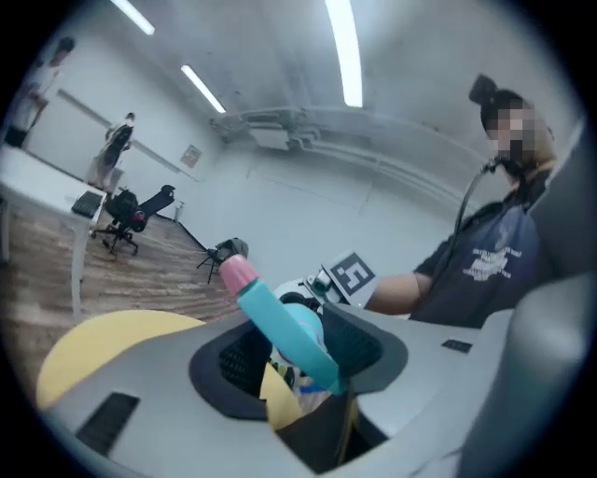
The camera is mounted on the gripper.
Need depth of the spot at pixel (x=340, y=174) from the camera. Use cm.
282.5 centimeters
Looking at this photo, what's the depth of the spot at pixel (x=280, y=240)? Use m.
2.887 meters
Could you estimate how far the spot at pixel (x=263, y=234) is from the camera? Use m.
3.032 meters
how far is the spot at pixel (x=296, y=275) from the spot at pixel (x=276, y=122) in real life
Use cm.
315.0 centimeters
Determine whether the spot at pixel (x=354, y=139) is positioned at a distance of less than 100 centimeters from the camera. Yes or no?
no
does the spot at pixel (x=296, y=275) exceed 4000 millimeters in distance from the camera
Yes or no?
no
